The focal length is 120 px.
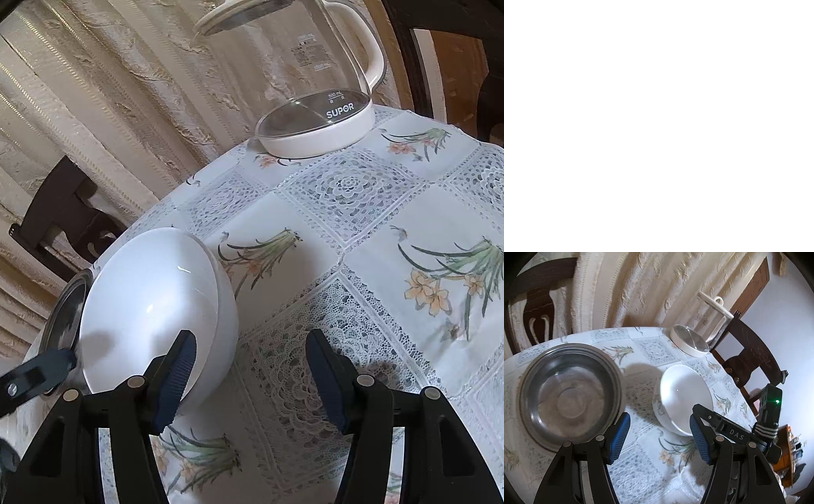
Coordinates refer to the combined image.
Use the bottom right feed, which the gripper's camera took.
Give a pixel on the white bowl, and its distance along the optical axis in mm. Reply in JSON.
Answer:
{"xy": [684, 395], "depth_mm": 225}

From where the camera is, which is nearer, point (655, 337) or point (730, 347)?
point (655, 337)

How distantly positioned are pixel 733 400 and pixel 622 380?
0.343 meters

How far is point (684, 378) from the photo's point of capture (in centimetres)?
21.9

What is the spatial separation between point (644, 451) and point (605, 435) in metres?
0.102

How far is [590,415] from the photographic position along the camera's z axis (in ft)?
0.474

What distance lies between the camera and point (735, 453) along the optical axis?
5.9 cm

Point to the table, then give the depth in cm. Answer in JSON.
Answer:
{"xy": [643, 445], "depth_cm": 16.1}

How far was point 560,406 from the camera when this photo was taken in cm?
13.0

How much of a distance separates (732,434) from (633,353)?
0.806 ft

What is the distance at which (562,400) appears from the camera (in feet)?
0.449

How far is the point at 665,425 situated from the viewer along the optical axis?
158 mm

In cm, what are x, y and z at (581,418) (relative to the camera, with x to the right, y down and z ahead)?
(-11.0, 5.0, 13.8)

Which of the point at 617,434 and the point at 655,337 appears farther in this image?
the point at 655,337

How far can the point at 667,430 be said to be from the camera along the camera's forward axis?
191mm

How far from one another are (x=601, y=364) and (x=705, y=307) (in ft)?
1.049

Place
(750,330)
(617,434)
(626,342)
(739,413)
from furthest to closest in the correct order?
(750,330), (739,413), (626,342), (617,434)

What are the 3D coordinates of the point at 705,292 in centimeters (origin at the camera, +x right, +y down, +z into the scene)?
(30.7, -60.5, 58.0)

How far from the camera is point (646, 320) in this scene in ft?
2.011
